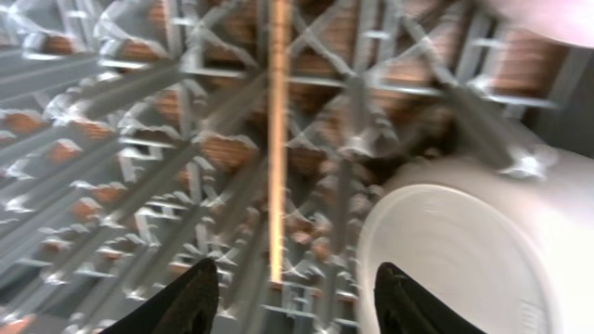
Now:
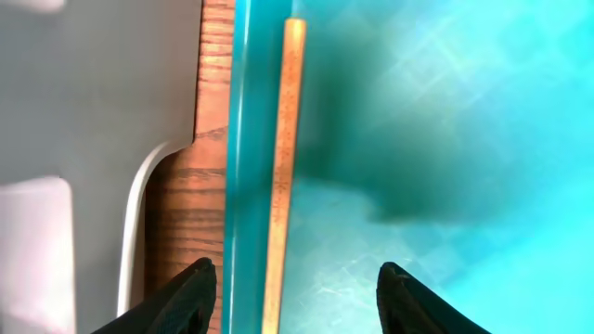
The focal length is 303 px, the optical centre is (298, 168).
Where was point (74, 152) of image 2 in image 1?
out of view
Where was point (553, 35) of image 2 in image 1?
out of view
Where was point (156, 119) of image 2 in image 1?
out of view
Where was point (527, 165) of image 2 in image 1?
out of view
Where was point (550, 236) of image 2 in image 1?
out of view
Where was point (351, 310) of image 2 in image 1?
out of view
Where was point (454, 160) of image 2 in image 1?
out of view
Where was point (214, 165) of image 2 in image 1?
out of view
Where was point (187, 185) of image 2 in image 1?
out of view
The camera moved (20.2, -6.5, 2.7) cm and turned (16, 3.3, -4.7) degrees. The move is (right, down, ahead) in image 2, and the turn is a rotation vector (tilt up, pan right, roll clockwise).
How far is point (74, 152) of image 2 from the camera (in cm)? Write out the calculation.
In image 1: out of view, so can't triangulate
Estimated depth ≈ 7.3 cm
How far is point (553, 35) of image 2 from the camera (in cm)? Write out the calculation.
In image 1: out of view, so can't triangulate
Estimated depth ≈ 9.3 cm
